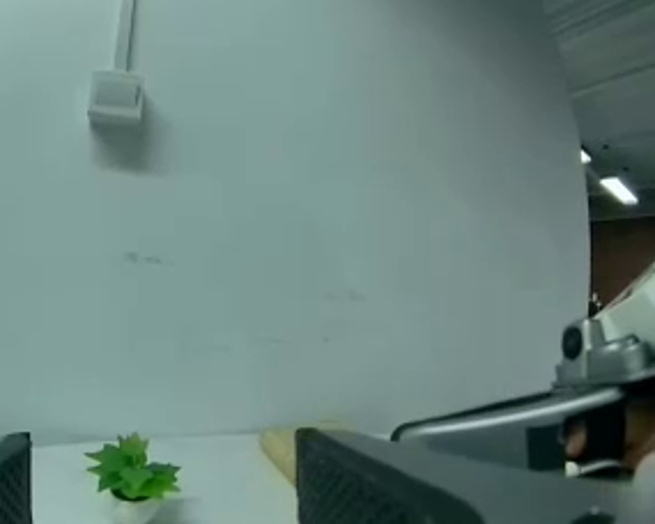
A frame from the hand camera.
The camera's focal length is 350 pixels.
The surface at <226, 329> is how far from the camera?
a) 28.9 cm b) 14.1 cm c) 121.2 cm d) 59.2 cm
d) 59.2 cm
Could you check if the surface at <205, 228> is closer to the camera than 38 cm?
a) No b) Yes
a) No
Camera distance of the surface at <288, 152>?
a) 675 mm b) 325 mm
a) 675 mm
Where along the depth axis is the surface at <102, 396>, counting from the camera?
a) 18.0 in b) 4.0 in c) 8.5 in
a) 18.0 in
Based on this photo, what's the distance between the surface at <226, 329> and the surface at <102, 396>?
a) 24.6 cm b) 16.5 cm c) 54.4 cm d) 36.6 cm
a) 24.6 cm
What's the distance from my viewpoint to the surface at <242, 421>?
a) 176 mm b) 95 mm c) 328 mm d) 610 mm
d) 610 mm
